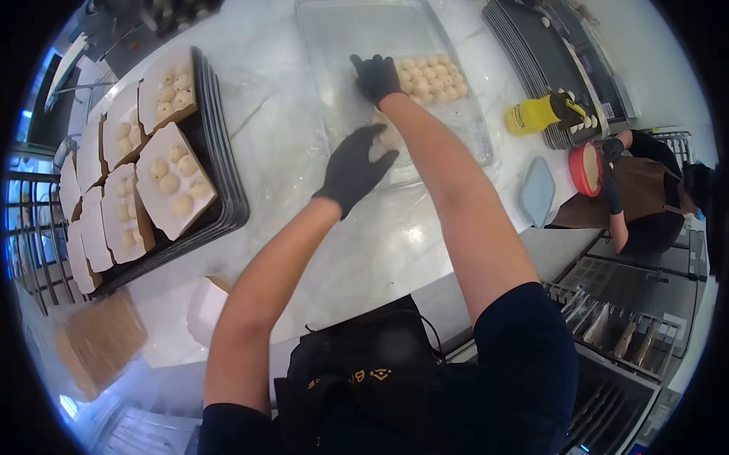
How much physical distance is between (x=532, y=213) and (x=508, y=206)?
89 millimetres

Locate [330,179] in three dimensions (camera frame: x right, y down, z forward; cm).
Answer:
(-5.0, -7.0, 33.5)

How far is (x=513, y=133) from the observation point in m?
0.550

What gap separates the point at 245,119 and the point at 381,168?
35.2 cm

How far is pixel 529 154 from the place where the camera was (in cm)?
56.9

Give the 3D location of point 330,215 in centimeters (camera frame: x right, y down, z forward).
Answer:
(-4.6, -1.6, 31.1)

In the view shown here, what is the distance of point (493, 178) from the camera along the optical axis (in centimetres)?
50.5

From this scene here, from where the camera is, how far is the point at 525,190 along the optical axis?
56.5 cm

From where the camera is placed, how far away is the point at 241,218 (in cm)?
40.1

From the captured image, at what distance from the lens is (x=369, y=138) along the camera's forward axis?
341 millimetres

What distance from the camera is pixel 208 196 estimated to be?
0.976 ft

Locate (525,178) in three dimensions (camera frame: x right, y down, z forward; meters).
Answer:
(0.478, -0.144, 0.566)

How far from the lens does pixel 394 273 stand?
538 mm

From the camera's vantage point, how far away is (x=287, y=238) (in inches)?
11.73

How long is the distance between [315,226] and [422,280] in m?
0.344
